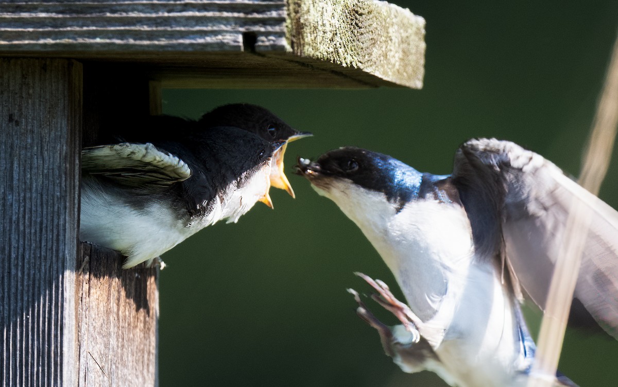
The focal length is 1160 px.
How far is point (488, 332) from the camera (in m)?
0.352
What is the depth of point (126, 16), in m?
0.260
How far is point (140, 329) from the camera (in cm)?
33.4
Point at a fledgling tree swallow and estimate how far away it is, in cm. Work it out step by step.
Location: (179, 178)
Endpoints: (81, 219), (309, 133)
Size in the image = √((309 - 81)² + (219 - 133)²) = 244 px
Physical size ≈ 6.6 cm
Depth = focal length · physical size / size in the image = 1160 · 6.6 / 244 = 31.4 cm
